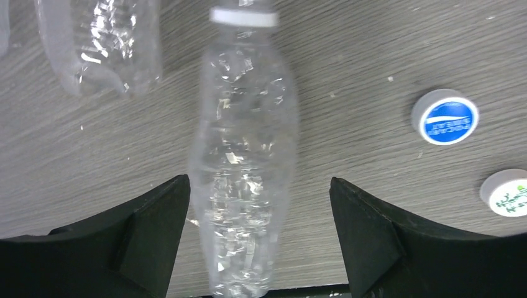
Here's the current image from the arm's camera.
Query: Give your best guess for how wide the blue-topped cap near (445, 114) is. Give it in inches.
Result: roughly 1.3 in
